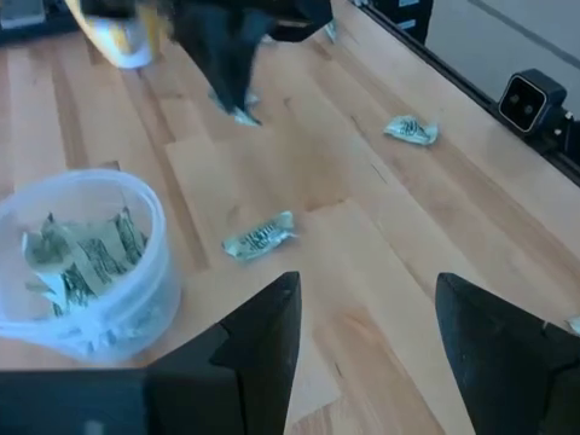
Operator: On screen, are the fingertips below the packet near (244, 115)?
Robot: yes
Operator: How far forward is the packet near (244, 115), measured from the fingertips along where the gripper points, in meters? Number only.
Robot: 0.232
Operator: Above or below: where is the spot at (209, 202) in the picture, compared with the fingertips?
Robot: above
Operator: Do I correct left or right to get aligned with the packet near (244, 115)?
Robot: left
